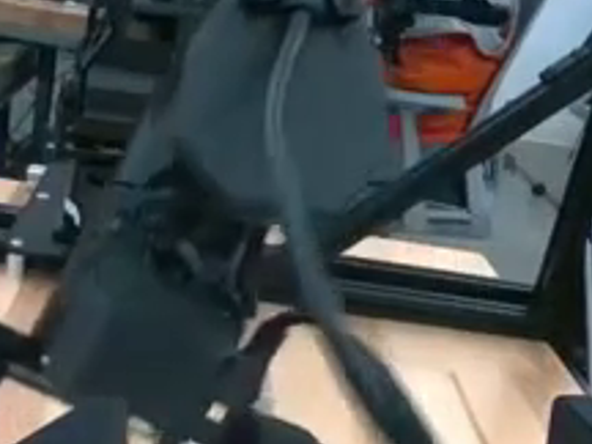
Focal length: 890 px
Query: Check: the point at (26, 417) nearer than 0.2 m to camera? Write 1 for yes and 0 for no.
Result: 0
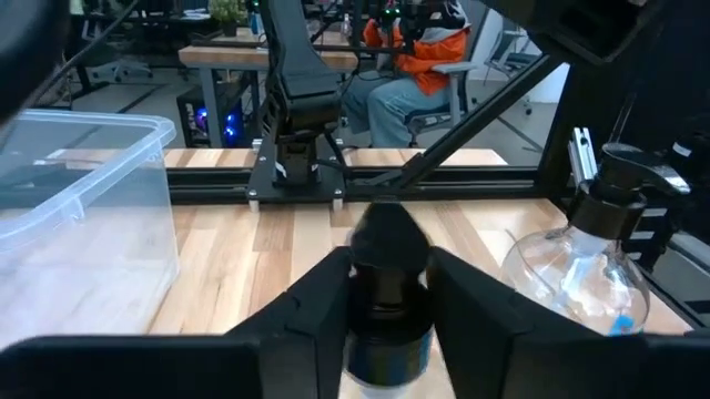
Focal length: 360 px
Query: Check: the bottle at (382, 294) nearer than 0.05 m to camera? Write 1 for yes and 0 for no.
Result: 0
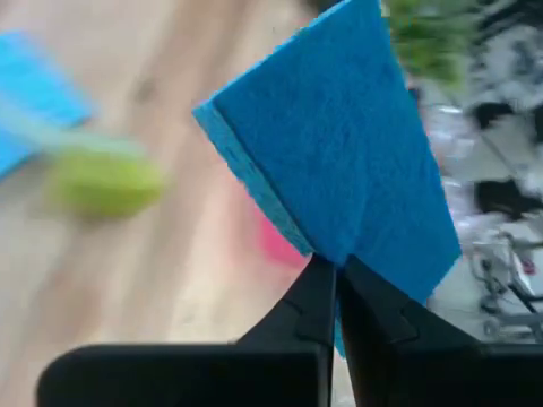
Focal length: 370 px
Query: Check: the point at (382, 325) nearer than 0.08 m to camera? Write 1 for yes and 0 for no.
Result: 1
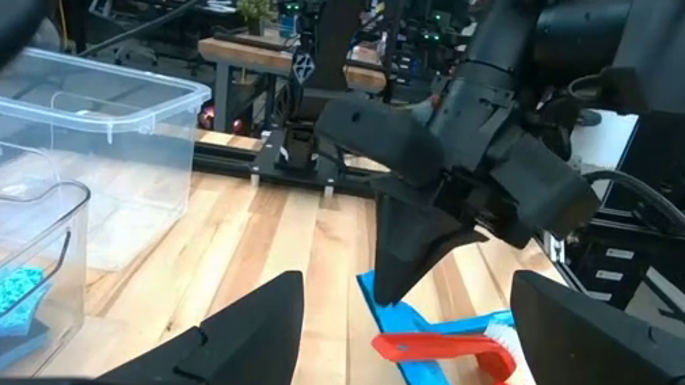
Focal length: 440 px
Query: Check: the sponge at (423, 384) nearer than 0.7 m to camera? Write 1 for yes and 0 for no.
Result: 1
